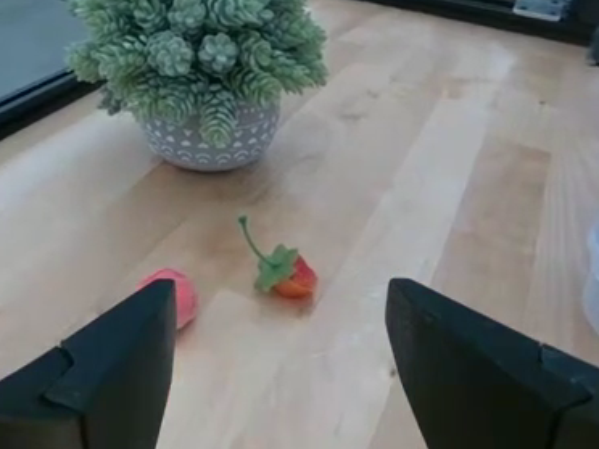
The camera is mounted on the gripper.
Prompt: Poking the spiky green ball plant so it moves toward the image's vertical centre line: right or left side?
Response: Left

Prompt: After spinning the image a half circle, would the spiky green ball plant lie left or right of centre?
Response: Right

